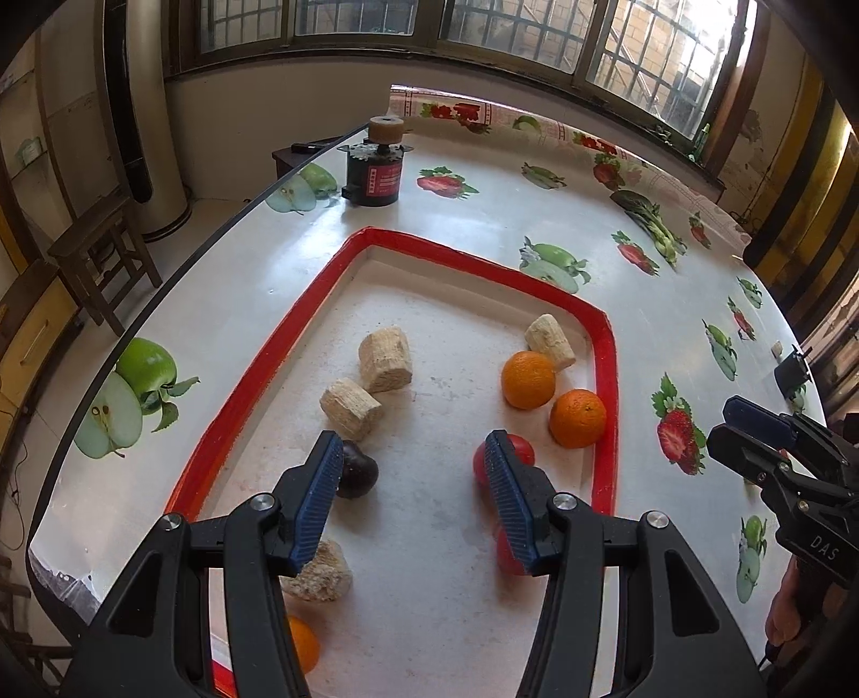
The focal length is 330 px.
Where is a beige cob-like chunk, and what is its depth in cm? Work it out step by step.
Location: (344, 401)
Edge pixels: (335, 424), (365, 391)
Apparent size = sqrt((365 - 335)^2 + (424 - 391)^2) = 45 px
True size: about 2.3 cm
Distance from the camera = focal length * true size / apparent size = 330 * 2.3 / 45 = 16.9 cm
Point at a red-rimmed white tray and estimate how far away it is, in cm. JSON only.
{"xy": [428, 619], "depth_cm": 12.2}
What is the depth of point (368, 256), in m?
0.256
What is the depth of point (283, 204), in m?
0.277
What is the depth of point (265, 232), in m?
0.254
